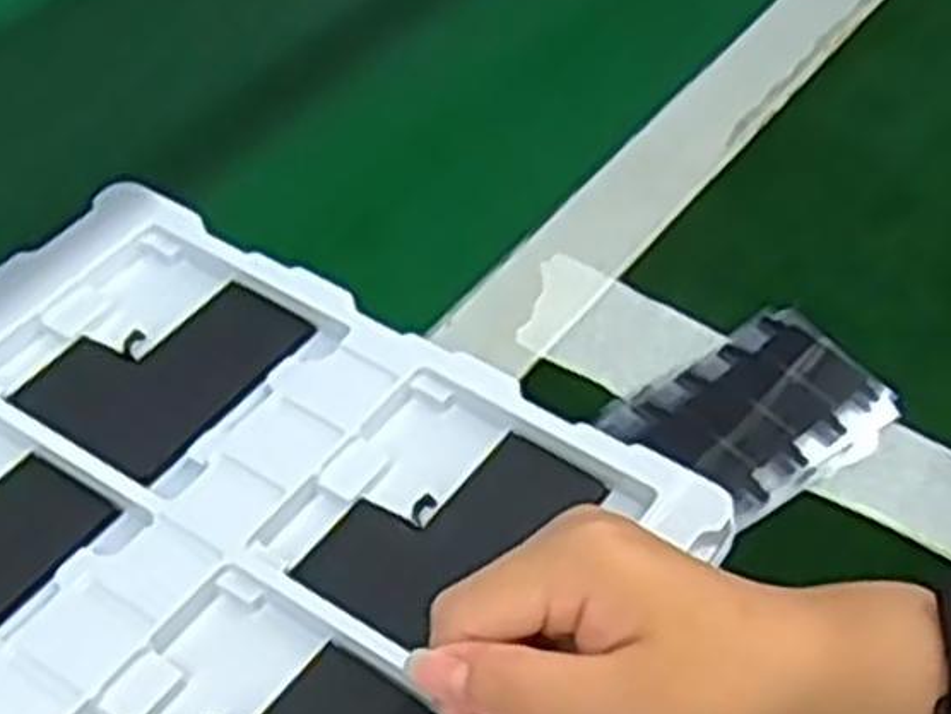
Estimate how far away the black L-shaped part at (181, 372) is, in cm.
46.2
